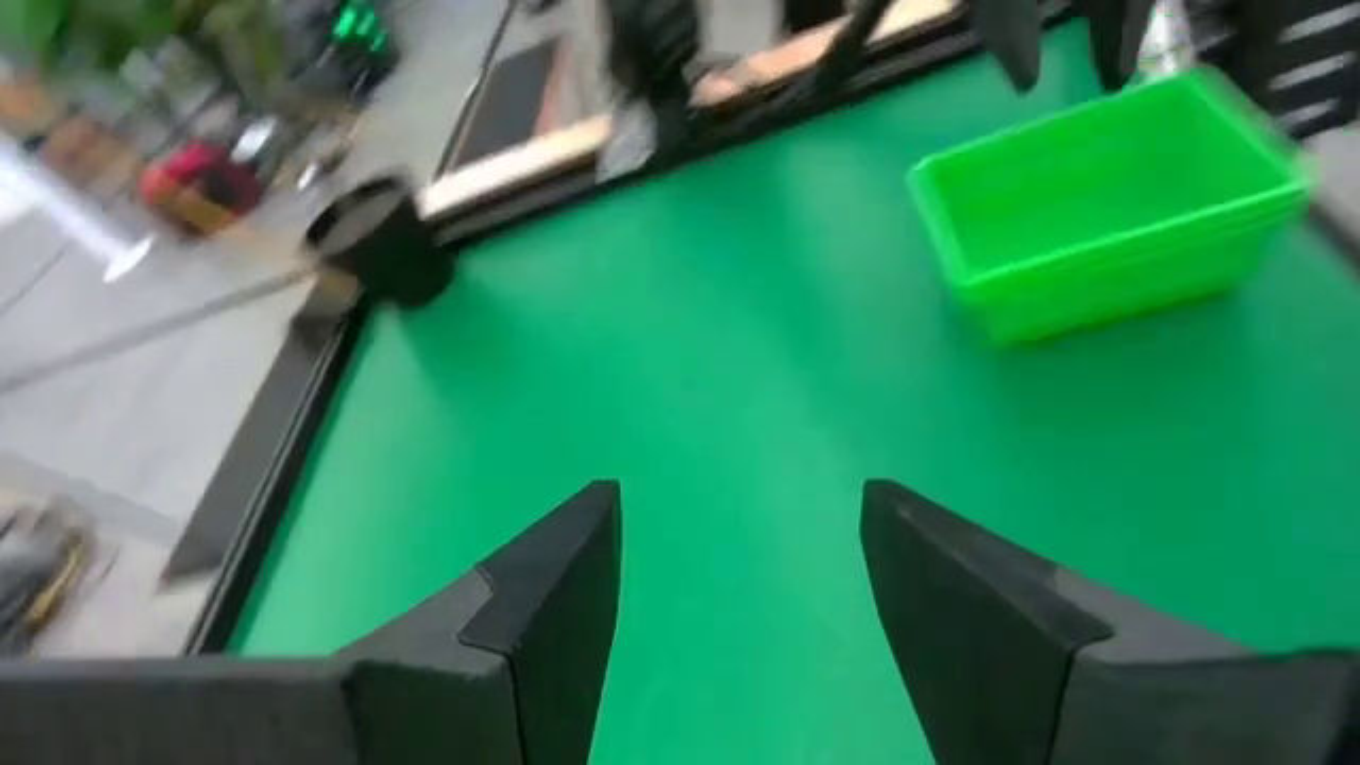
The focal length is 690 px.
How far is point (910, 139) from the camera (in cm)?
56.6
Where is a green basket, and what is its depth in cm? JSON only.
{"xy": [1125, 270], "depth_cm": 34.6}
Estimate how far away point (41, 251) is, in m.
4.530
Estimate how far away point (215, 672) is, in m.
0.035
